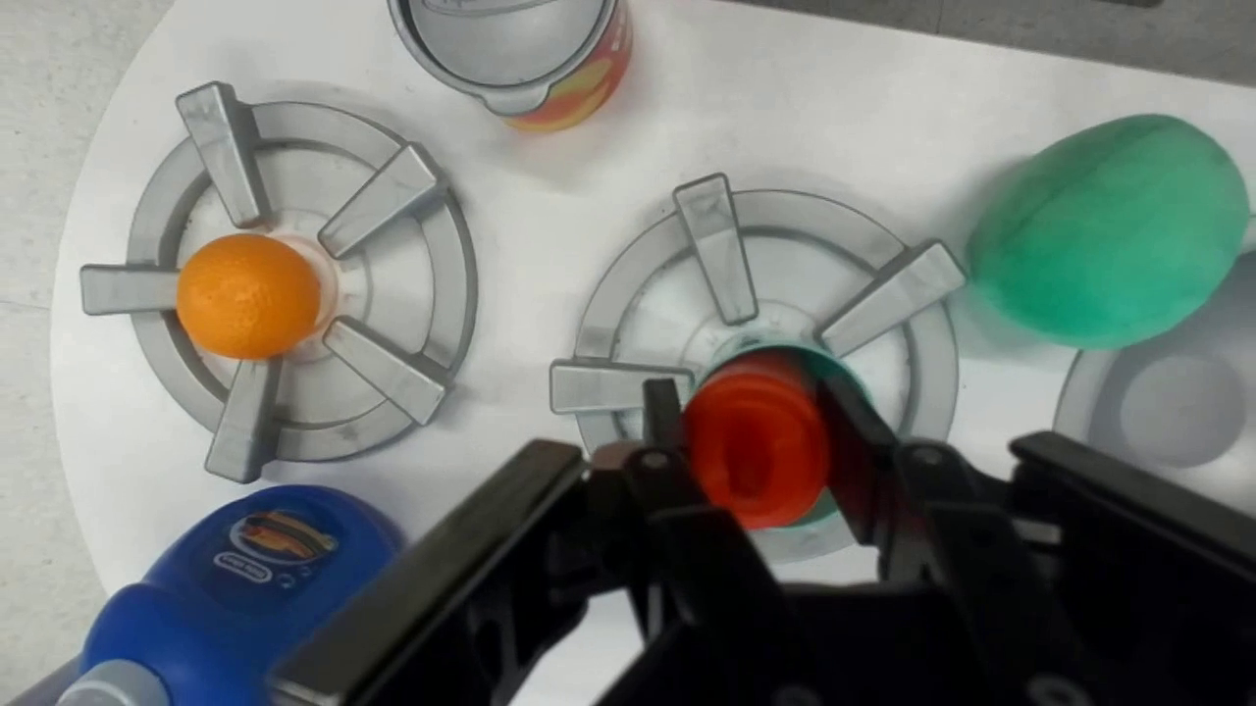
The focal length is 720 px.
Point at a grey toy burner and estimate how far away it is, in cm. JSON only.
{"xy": [614, 387], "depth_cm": 24.2}
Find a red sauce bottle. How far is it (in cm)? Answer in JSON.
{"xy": [753, 445], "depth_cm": 16.5}
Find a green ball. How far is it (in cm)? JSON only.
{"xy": [1113, 231], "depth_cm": 19.2}
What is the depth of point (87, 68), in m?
0.764
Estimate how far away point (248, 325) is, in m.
0.234
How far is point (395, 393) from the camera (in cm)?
25.1
